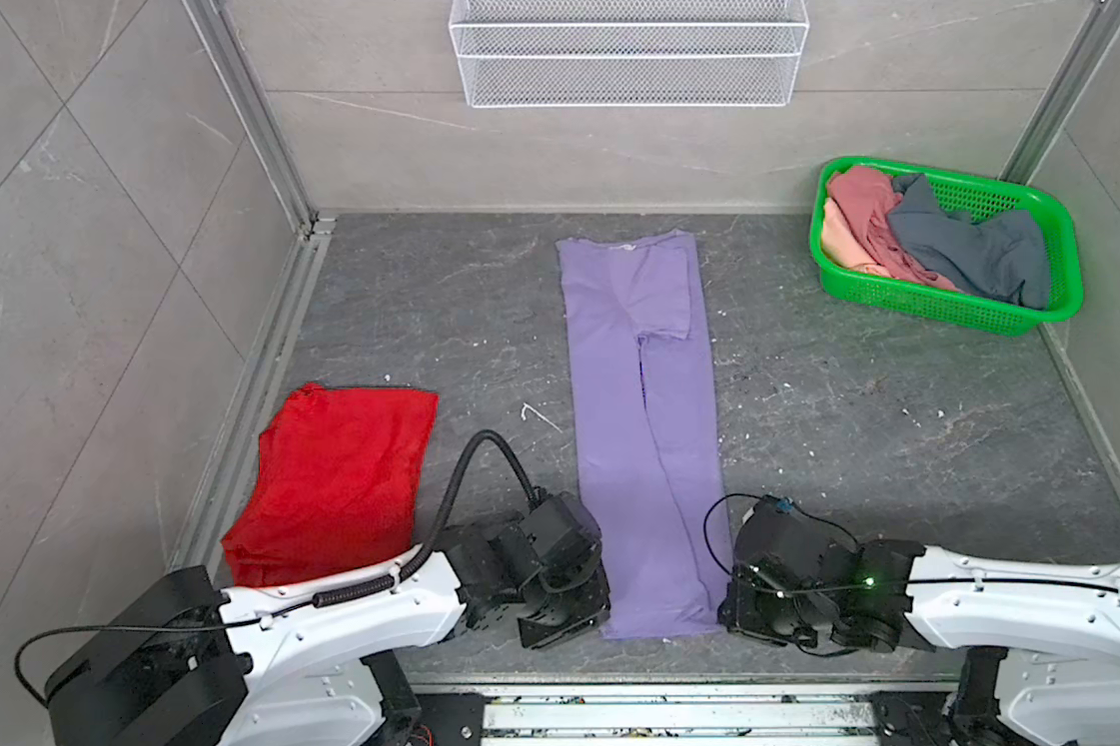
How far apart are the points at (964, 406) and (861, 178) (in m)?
0.37
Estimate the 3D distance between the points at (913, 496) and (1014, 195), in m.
0.53
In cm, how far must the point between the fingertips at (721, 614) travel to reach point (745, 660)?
5.1
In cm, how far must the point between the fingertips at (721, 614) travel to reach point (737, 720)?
10.3
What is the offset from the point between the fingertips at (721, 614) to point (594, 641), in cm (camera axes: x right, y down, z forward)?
-14.3, 2.5, -1.1
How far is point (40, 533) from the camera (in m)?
0.72
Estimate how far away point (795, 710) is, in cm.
76.9
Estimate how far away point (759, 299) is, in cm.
111.8
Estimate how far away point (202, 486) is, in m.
0.98
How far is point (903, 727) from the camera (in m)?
0.75
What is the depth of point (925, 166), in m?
1.19
